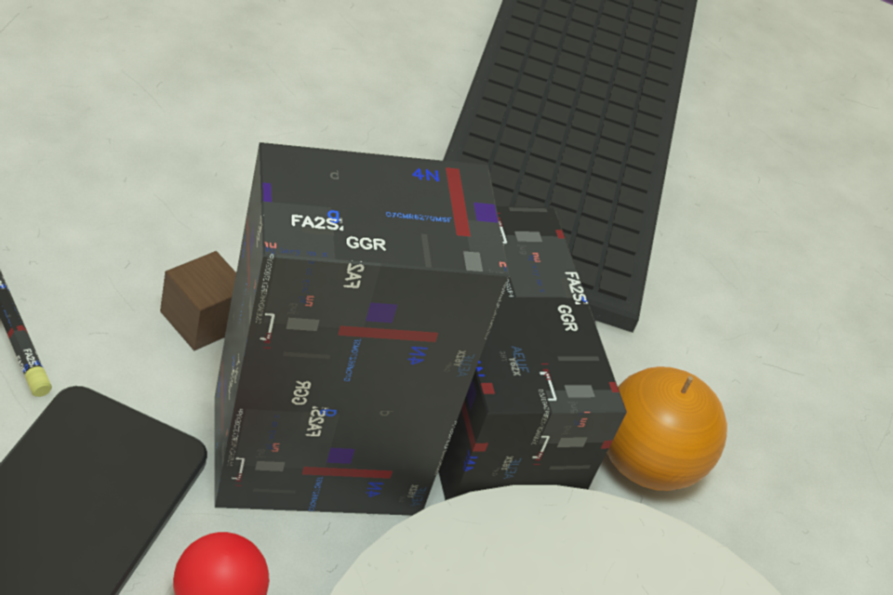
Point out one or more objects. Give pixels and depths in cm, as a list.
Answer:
- box (353, 328): 56.9 cm

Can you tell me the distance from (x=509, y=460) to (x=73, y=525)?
193mm

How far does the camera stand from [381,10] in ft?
3.10

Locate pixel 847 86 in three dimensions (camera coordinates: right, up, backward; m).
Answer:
(0.282, 0.148, -1.009)

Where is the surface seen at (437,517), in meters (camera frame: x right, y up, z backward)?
(-0.004, -0.099, -0.645)

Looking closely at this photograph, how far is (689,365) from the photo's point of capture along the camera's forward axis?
0.78 meters

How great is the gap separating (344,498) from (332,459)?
30 millimetres

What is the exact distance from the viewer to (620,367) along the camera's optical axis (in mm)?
767

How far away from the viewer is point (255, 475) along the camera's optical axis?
0.63 m

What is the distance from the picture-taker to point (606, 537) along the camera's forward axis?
666mm

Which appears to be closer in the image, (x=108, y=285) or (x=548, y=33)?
(x=108, y=285)

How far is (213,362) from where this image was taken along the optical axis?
2.318 ft

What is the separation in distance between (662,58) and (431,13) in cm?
15.6

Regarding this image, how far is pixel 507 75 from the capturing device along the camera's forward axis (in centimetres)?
89.7

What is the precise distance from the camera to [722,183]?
2.950ft

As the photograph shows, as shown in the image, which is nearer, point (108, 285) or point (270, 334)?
point (270, 334)

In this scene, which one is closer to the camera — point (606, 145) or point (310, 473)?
point (310, 473)

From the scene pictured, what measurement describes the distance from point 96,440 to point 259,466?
0.262ft
